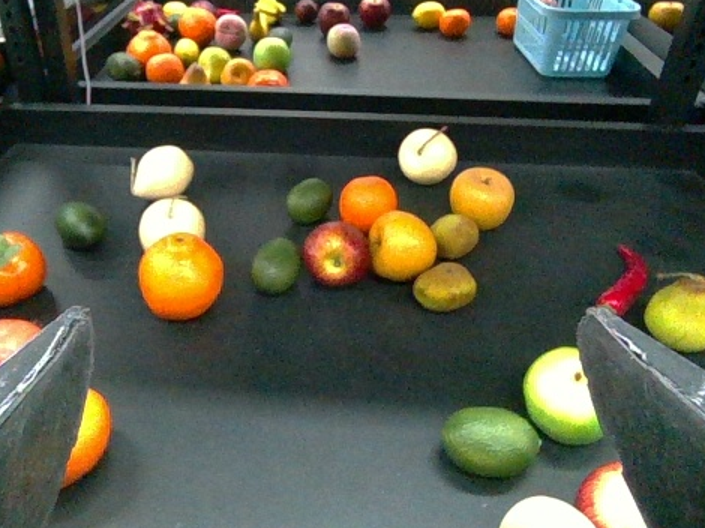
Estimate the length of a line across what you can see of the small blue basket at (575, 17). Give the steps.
Actual size ≈ 28.3 cm
Edge pixels: (518, 12), (639, 12)
Apparent size = 639 - 518 = 121 px
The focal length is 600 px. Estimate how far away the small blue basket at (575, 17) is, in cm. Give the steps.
Depth = focal length * actual size / apparent size = 600 * 28.3 / 121 = 140.3 cm
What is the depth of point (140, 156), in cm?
106.0
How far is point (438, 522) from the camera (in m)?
0.504
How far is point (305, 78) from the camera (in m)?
1.414
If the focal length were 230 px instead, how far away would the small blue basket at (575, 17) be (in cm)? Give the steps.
Depth = focal length * actual size / apparent size = 230 * 28.3 / 121 = 53.8 cm
